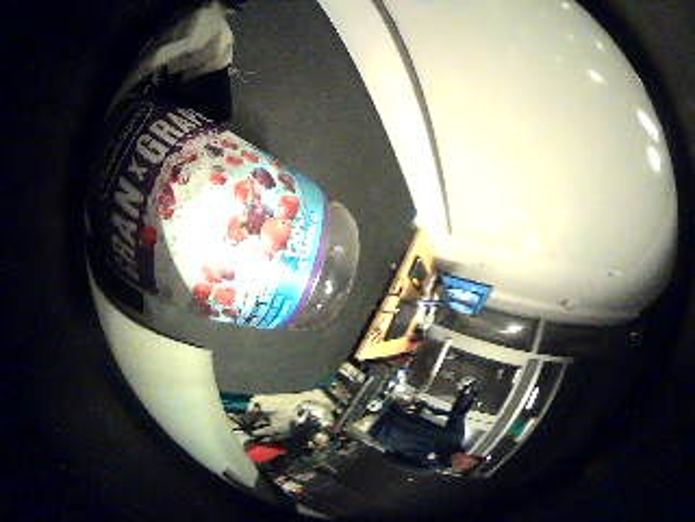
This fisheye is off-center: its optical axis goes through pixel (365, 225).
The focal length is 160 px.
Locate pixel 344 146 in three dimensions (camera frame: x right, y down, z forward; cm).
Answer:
(-9.6, -20.3, 40.6)

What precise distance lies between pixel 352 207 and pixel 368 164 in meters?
0.144

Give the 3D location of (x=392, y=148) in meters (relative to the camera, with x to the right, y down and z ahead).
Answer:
(0.041, -0.272, 0.570)

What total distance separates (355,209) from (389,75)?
16.31 inches

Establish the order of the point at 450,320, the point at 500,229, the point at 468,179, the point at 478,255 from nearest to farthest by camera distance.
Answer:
the point at 468,179 → the point at 500,229 → the point at 478,255 → the point at 450,320

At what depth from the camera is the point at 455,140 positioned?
460mm

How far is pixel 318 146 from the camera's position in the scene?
0.346 metres

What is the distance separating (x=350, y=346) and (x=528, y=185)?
0.835 m

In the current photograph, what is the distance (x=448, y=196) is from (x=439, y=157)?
183mm

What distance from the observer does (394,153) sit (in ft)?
1.910

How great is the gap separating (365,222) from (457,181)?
0.371 meters

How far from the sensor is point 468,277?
1.157 metres

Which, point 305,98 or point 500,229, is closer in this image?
point 305,98

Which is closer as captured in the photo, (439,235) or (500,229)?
(500,229)

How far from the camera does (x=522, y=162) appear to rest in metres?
0.384

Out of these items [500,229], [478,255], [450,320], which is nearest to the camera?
[500,229]

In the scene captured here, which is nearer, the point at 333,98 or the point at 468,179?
the point at 333,98

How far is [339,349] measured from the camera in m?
0.455

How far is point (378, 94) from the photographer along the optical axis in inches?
17.32

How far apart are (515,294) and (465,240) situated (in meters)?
0.828

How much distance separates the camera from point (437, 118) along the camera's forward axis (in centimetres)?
43.1

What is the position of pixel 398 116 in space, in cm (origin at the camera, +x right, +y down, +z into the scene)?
(5.9, -35.3, 48.3)

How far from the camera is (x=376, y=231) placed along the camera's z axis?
54.7cm
